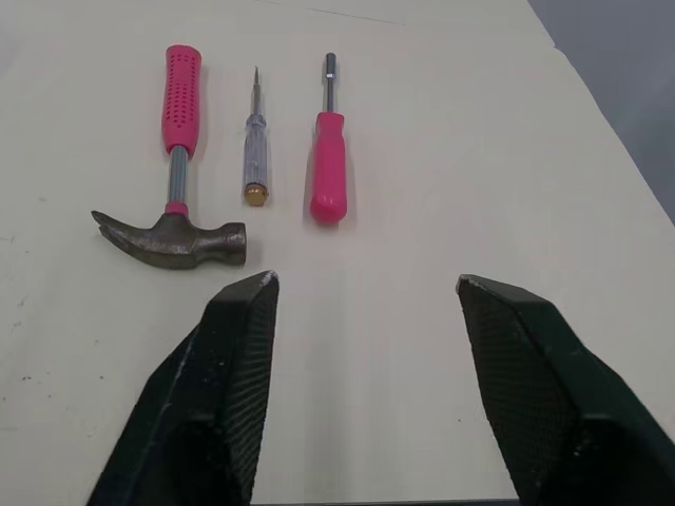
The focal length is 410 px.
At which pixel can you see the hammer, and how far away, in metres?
(180, 135), 0.230 metres

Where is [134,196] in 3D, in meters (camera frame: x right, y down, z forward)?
(-0.106, -0.032, 0.215)

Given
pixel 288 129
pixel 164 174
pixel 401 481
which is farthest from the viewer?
pixel 288 129

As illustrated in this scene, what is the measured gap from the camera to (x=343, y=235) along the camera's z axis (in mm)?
223

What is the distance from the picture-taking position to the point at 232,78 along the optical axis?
0.277m

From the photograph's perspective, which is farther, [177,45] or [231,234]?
[177,45]

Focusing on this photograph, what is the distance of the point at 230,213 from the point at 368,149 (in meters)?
0.098

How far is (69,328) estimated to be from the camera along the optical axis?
17.6 centimetres

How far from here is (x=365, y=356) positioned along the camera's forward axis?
0.189 meters

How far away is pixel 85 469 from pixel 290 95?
0.770 feet

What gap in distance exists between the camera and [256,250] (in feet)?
0.690

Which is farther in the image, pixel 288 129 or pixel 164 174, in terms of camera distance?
pixel 288 129

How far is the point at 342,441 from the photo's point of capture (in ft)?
0.556

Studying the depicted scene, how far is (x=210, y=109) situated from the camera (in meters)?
0.258

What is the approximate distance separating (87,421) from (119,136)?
0.511ft

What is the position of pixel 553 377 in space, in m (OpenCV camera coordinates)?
(0.032, 0.018, 0.061)

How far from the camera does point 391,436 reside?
0.568ft

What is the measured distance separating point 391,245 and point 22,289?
175 mm
